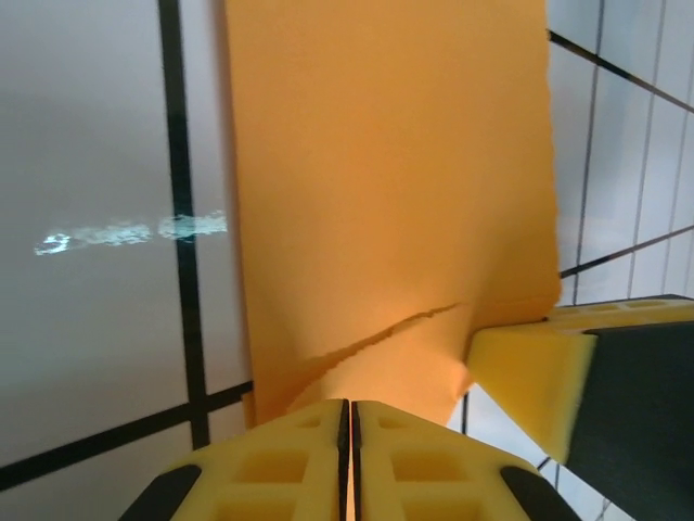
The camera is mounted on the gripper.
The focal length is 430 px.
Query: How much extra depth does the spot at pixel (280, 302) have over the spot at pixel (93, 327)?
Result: about 2.5 centimeters
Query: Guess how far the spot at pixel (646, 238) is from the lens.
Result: about 30.3 centimeters
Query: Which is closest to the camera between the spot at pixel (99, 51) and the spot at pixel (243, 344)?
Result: the spot at pixel (99, 51)
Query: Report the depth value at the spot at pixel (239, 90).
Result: about 8.3 centimeters
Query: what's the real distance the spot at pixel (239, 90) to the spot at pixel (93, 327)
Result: about 5.1 centimeters
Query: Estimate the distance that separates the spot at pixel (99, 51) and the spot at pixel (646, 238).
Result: about 34.7 centimeters
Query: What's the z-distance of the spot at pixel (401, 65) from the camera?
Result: about 11.1 centimeters
